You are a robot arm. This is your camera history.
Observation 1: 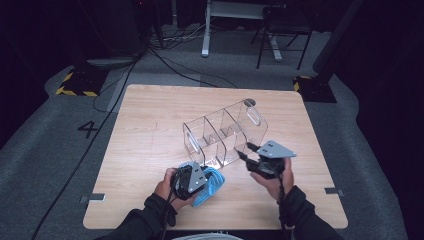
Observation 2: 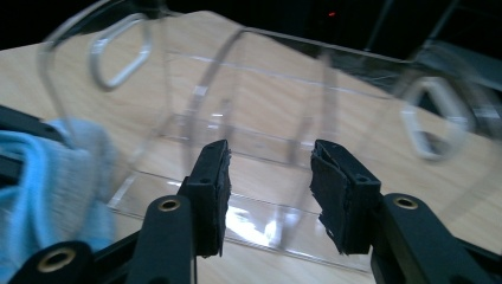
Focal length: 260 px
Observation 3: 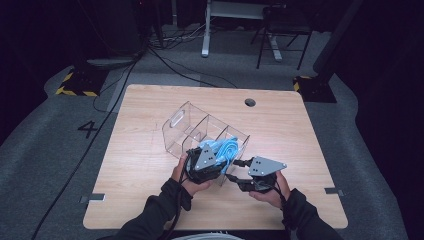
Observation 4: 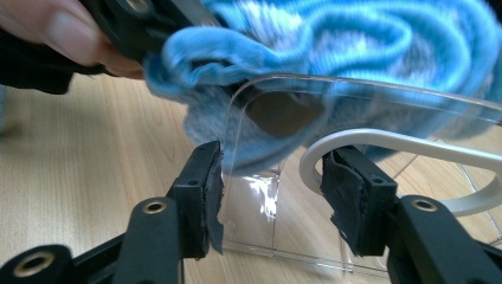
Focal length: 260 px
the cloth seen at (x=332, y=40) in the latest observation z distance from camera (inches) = 3.7
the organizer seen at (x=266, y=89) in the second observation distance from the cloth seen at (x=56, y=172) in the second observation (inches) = 12.2
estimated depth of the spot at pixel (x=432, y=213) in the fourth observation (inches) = 2.4
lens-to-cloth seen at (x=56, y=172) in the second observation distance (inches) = 5.4
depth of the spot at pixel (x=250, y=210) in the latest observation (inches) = 8.2
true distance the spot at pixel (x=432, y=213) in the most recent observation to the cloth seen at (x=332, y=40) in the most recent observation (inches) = 2.5
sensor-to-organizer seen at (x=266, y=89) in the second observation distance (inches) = 15.8
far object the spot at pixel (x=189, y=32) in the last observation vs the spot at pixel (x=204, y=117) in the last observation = spot at pixel (x=204, y=117) in the last observation
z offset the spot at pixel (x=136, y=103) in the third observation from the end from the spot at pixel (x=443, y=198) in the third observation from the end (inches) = 1.7
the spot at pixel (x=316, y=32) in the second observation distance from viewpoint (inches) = 66.5
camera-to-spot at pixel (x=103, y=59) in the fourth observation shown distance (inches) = 3.9
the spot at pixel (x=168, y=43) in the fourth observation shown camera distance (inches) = 3.4
